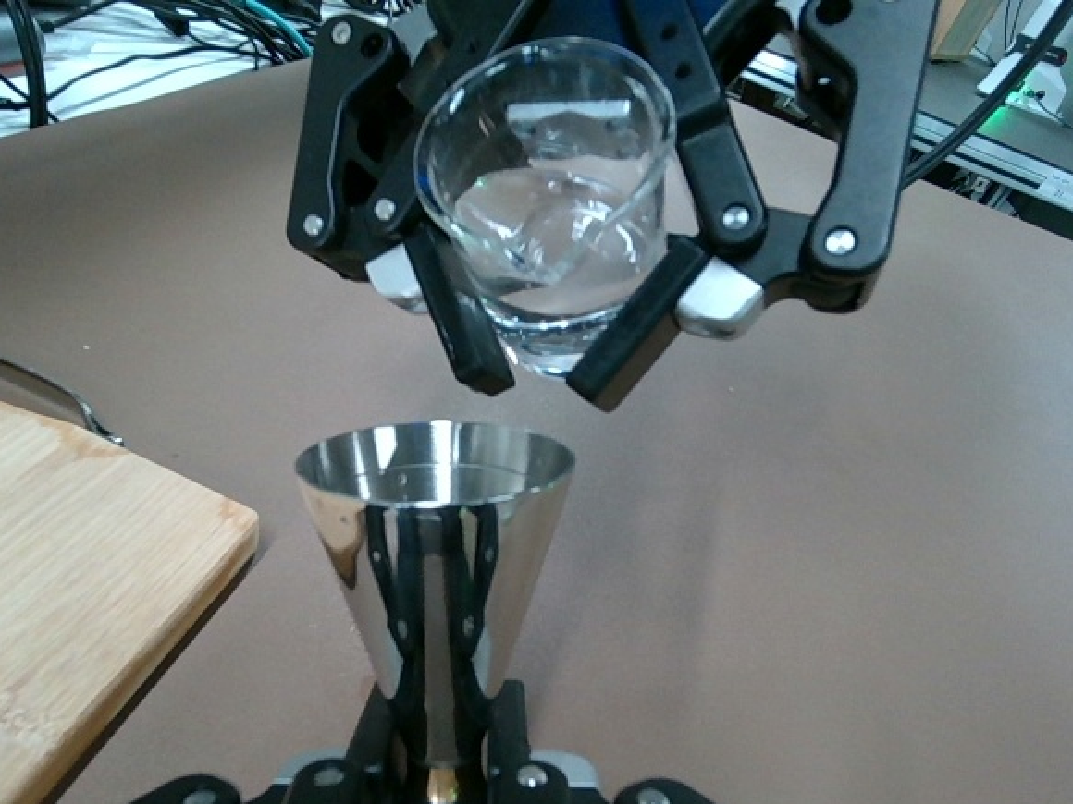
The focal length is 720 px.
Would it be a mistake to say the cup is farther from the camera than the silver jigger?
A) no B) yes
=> A
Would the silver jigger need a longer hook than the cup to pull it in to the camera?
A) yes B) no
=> B
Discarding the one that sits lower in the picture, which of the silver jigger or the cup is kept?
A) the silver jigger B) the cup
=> B
